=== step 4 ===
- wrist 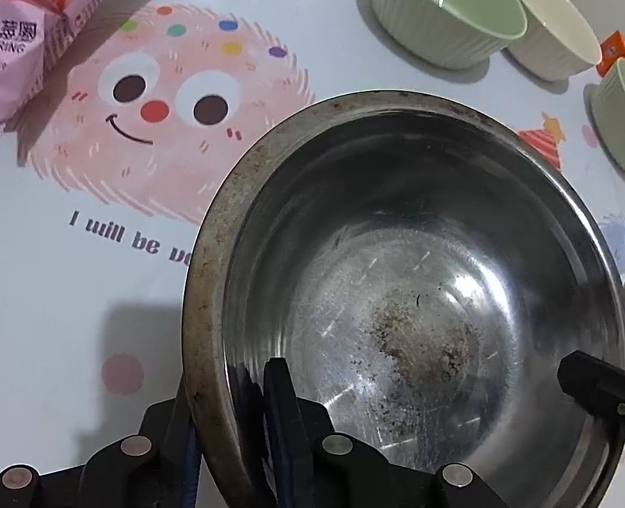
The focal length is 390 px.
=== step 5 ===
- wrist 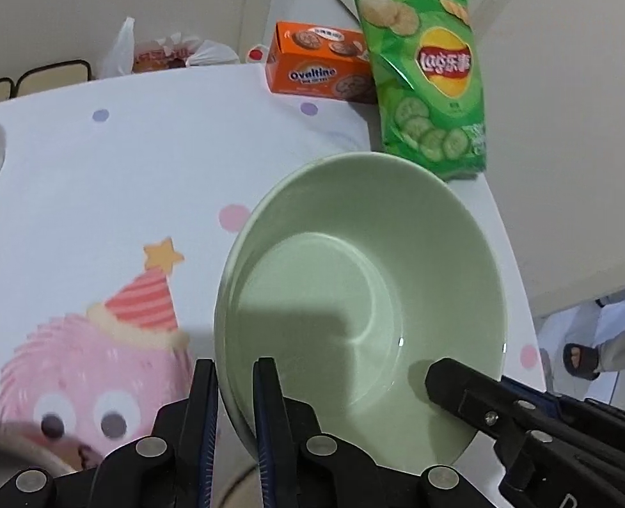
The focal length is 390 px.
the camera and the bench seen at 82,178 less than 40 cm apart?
Yes
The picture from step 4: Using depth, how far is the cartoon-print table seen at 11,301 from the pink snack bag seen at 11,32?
14.3 cm
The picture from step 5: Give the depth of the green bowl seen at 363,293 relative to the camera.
18.1 cm
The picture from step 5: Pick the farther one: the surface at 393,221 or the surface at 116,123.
The surface at 116,123
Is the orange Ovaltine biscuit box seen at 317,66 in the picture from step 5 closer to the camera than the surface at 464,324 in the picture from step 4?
No
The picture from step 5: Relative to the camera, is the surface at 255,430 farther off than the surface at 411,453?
No
